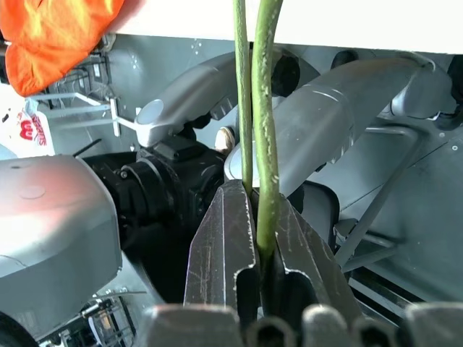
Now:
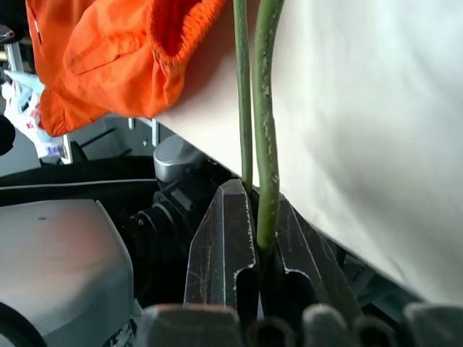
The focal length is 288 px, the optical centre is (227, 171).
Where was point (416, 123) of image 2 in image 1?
out of view
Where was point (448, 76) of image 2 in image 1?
out of view
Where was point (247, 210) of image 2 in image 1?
on the gripper
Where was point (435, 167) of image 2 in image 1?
out of view
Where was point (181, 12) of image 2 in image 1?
out of view
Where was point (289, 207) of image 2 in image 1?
on the gripper
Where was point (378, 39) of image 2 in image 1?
out of view
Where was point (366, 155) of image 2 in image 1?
out of view
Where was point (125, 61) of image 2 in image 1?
out of view
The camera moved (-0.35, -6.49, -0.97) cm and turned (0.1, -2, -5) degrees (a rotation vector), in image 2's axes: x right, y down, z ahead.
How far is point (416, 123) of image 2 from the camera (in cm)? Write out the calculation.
Same point in image 1: out of view, so can't triangulate
Depth ≈ 8.8 cm
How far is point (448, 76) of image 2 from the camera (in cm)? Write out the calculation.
Same point in image 1: out of view, so can't triangulate
Depth ≈ 7.9 cm
